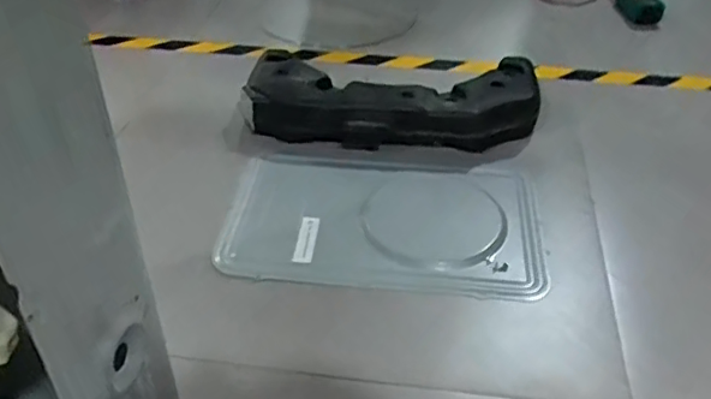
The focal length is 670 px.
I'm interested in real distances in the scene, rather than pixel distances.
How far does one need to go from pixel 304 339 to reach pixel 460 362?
188mm

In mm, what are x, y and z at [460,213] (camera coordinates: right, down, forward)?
(160, 21, 1025)

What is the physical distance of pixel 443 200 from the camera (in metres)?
1.037

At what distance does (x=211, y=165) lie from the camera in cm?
110.5

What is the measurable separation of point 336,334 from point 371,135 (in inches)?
14.85

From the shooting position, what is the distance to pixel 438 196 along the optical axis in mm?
1040

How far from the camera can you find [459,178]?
1.027 metres

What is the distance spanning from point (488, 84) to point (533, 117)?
0.320ft

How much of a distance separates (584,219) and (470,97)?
0.282 meters

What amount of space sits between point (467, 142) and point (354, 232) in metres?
0.327

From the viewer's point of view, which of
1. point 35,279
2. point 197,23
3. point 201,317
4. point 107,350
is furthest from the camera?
point 197,23

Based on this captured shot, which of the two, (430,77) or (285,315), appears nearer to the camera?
(285,315)

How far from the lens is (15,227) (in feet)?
1.079

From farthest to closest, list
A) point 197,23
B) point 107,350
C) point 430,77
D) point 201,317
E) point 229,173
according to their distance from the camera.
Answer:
1. point 197,23
2. point 430,77
3. point 229,173
4. point 201,317
5. point 107,350

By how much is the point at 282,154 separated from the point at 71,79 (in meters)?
0.780

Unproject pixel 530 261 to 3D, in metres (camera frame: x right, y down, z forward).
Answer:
(0.241, 0.085, 0.926)

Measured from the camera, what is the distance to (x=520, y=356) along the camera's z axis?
81.7cm

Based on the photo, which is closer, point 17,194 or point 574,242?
point 17,194

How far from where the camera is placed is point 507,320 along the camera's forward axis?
0.845 metres

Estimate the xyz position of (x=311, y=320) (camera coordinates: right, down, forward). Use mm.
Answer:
(-53, 147, 816)

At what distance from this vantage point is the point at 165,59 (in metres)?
1.430

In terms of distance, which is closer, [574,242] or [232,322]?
[232,322]

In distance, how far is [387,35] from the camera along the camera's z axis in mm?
1594
